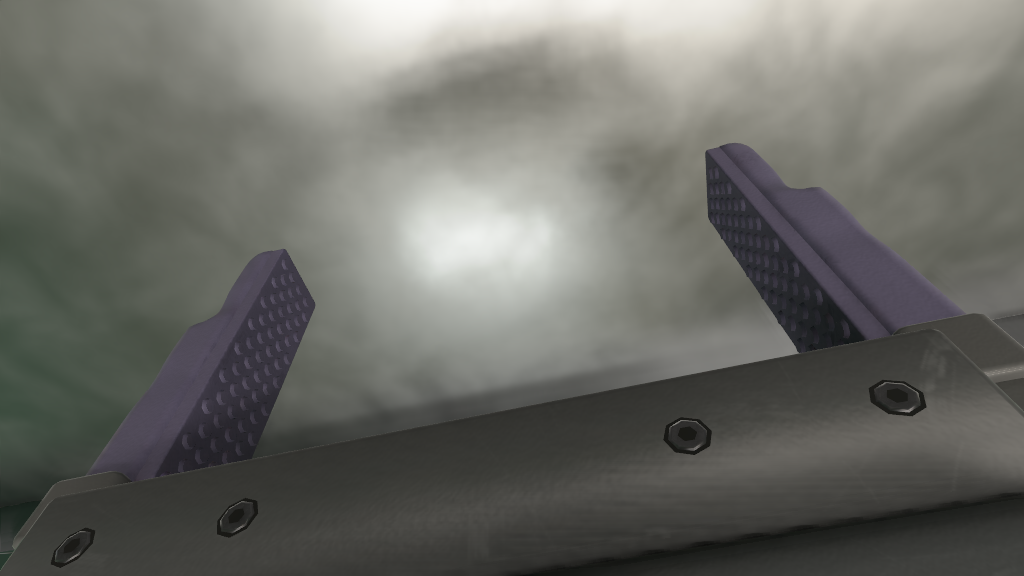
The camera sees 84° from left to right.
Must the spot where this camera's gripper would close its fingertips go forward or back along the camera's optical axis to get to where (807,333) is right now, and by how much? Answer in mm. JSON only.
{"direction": "back", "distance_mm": 51}

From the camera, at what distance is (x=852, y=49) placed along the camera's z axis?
9.43 inches

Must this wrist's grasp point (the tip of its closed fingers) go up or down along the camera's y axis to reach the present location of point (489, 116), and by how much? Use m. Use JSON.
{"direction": "up", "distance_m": 0.061}

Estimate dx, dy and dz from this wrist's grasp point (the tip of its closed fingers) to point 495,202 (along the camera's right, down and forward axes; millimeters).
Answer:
(-4, -26, 123)

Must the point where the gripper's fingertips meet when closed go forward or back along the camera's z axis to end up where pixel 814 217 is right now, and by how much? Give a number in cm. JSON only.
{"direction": "back", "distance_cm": 4.7}

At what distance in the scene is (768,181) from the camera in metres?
0.120

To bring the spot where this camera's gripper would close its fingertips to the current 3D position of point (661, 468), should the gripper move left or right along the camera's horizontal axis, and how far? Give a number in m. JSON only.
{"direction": "right", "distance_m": 0.019}

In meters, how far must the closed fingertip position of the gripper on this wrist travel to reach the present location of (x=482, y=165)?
0.120

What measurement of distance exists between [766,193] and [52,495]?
13.6cm

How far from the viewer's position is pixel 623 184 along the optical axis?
0.890 feet

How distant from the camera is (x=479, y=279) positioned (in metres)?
0.300

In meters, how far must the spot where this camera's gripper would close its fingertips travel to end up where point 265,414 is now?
0.071

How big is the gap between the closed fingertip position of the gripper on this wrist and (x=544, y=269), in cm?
14.7

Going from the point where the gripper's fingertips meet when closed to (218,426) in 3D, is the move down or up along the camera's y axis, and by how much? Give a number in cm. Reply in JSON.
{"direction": "down", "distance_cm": 4.2}

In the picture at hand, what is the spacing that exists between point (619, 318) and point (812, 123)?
0.438 ft

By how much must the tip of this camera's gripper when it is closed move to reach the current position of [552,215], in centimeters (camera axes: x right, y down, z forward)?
(2.4, -2.1, 12.8)

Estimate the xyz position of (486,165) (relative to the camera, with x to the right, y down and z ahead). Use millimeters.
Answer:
(-12, -57, 264)

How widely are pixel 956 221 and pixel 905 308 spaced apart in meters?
0.270

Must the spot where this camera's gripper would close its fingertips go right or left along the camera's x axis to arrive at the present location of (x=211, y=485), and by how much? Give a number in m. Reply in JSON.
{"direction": "left", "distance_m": 0.032}

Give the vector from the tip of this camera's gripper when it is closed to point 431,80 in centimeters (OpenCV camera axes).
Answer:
(-3.0, -7.3, 8.9)
